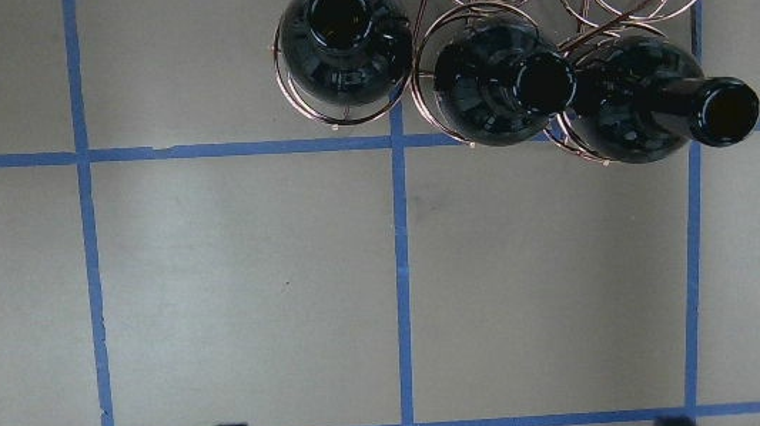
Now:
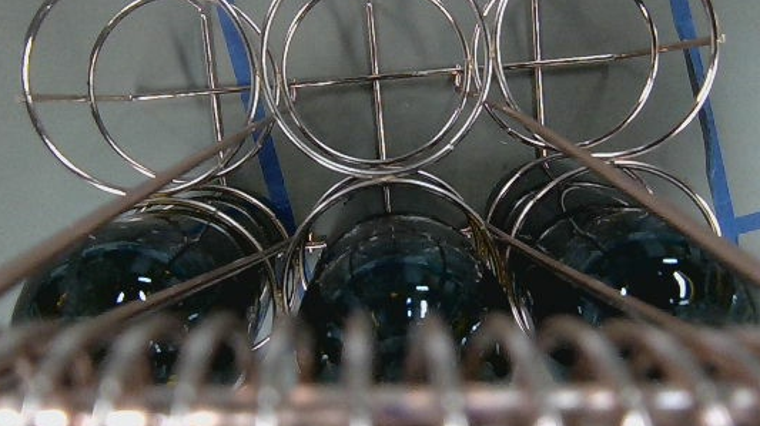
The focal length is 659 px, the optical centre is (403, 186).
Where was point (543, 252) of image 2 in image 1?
[585, 60]
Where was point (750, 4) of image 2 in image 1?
out of view
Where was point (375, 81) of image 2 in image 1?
out of view
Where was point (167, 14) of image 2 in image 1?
out of view
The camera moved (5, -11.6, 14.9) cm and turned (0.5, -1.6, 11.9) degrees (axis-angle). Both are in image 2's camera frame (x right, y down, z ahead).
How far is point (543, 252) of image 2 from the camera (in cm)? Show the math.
In image 1: (585, 60)
Lens distortion: small
Without the rotation = (585, 60) rotated by (-0.5, 1.6, -11.9) degrees = (575, 28)
Disparity in y = 28 - 252 = -224 px
Pixels from centre = 28 - 186 = -158 px
Depth = (focal length * move down - pixels from centre * move ahead) / disparity = (659 * (-11.6) - (-158) * 14.9) / (-224) = (-7644.4 - (-2354.2)) / (-224) = -5290.2 / (-224) = 23.6 cm
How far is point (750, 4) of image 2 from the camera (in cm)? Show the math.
In image 1: out of view, so can't triangulate
Depth by eye ~ 35.7 cm
